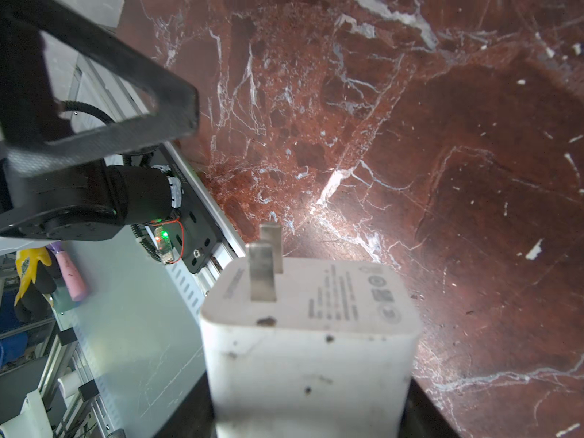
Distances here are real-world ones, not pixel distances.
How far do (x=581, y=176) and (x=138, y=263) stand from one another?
19.30 inches

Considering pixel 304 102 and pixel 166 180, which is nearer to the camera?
pixel 304 102

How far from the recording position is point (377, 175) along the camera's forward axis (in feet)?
0.636

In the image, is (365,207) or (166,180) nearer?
(365,207)

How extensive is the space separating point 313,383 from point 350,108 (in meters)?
0.192

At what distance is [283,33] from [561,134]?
0.219 meters

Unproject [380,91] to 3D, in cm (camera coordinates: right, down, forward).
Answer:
(6.8, -9.2, 18.7)

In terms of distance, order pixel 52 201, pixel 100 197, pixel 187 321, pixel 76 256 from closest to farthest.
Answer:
pixel 52 201, pixel 100 197, pixel 187 321, pixel 76 256

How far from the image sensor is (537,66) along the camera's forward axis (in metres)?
0.140

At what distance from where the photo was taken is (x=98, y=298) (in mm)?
486

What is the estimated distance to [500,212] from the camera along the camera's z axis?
155mm

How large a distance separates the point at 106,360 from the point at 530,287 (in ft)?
2.140

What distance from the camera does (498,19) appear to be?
0.485 feet

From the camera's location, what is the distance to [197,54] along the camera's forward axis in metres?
0.289

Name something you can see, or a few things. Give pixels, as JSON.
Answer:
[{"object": "yellow work glove", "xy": [32, 265]}]

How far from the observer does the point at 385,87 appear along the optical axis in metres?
0.185

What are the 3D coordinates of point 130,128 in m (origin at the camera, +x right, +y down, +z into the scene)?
(-0.058, -0.031, 0.092)

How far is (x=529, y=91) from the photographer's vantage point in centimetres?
14.3
